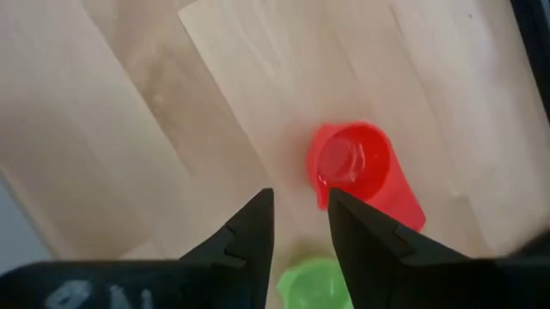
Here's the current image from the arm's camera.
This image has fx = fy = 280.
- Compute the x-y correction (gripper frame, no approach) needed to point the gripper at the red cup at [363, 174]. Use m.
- Move the gripper 0.054 m right and 0.030 m down.
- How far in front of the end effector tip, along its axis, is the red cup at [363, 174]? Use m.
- It's 0.090 m.
